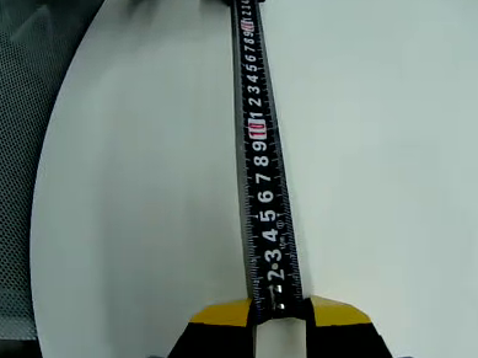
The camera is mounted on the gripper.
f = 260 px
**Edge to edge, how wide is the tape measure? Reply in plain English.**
The span of the tape measure from edge to edge is 0.9in.

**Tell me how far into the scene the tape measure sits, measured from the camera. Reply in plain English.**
The estimated depth of the tape measure from the camera is 4.8in.

